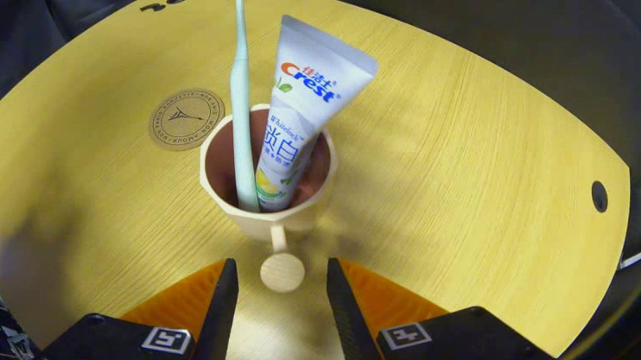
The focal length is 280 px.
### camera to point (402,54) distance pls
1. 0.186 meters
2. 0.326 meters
2

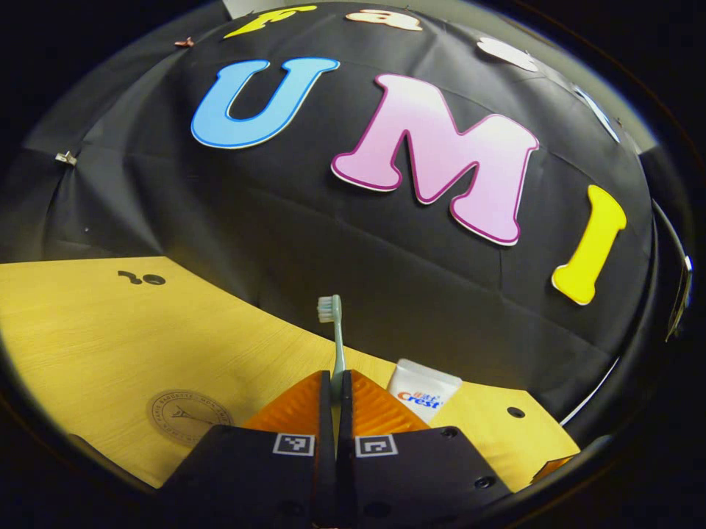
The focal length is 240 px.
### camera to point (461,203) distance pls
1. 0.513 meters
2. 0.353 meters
2

